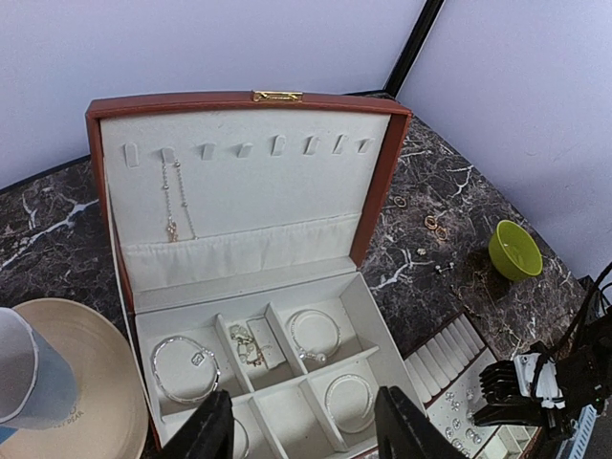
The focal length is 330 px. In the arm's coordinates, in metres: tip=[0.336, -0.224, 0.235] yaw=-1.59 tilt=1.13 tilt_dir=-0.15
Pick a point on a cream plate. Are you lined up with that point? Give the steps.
Cream plate: pixel (107, 425)
Spot straight below the gripper: (238, 439)
Offset right in the image: about -0.121 m
Offset up in the image: about -0.007 m (measured in the arm's xy plane; from this camera angle, the point appears above the landing spot)
Image right, in the arm's axes = (cos(yaw), sin(yaw)) = (cos(-1.59), sin(-1.59)) = (-0.019, -1.000)
Image up, in the arm's axes = (-sin(yaw), cos(yaw)) = (1.000, -0.019)
Move = offset right * image right + offset up * image up = -0.121 * (-0.019, -1.000) + (-0.007) * (1.000, -0.019) = (-0.005, 0.121) m
New position = tip + move = (0.336, -0.224) + (-0.005, 0.121) = (0.331, -0.103) m
Distance to move = sqrt((-0.005)^2 + 0.121^2) = 0.121 m
Lined up (within 0.02 m)? 0.121 >= 0.02, so no
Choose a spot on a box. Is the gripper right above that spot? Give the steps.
Box: pixel (247, 236)
Spot straight below the gripper: (238, 439)
Offset right in the image: about -0.015 m (measured in the arm's xy plane; from this camera angle, the point appears right of the landing spot)
Offset up in the image: about 0.154 m
Image right, in the arm's axes = (cos(yaw), sin(yaw)) = (cos(-1.59), sin(-1.59)) = (-0.019, -1.000)
Image up, in the arm's axes = (-sin(yaw), cos(yaw)) = (1.000, -0.019)
Move = offset right * image right + offset up * image up = -0.015 * (-0.019, -1.000) + 0.154 * (1.000, -0.019) = (0.154, 0.012) m
New position = tip + move = (0.336, -0.224) + (0.154, 0.012) = (0.490, -0.212) m
Distance to move = sqrt(0.154^2 + 0.012^2) = 0.154 m
Lined up (within 0.02 m)? 0.154 >= 0.02, so no
